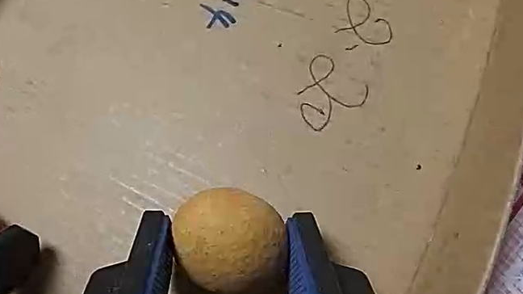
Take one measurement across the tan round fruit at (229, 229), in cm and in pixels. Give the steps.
Physical size ≈ 2.5 cm
Opposite edges: (229, 188), (229, 293)
Size in the image = 293 - 188 = 105 px
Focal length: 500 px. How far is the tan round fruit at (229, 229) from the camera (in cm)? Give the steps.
Depth = focal length * physical size / size in the image = 500 * 2.5 / 105 = 11.9 cm
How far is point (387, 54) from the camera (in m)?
0.15
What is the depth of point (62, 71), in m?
0.17
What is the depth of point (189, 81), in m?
0.16
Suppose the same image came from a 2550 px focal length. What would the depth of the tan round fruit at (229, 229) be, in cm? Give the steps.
Depth = focal length * physical size / size in the image = 2550 * 2.5 / 105 = 60.7 cm
